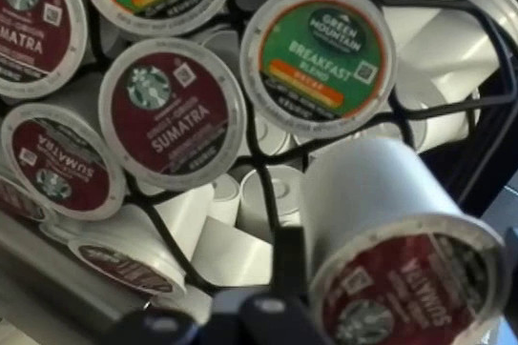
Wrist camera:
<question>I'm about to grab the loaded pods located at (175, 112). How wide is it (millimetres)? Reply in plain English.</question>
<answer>The loaded pods located at (175, 112) has a width of 48 mm.</answer>
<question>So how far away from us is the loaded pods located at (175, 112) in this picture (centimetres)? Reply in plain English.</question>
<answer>In this image, the depth of the loaded pods located at (175, 112) is roughly 22.6 cm.</answer>
